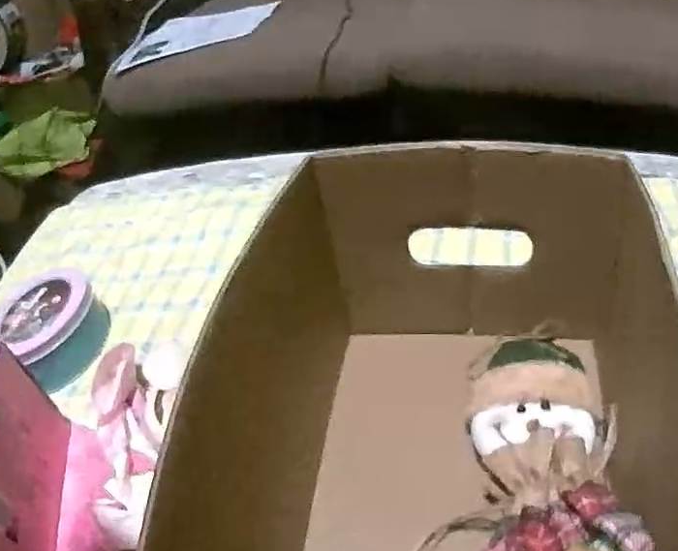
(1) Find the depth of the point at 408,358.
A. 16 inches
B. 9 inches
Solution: A. 16 inches
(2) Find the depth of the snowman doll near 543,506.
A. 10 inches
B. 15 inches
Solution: A. 10 inches
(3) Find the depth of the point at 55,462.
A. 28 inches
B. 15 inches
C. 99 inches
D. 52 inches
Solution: B. 15 inches
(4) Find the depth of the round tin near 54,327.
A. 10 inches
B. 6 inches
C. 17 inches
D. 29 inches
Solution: C. 17 inches
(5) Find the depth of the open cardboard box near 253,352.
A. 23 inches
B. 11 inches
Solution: B. 11 inches
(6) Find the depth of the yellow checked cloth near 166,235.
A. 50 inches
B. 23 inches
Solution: B. 23 inches
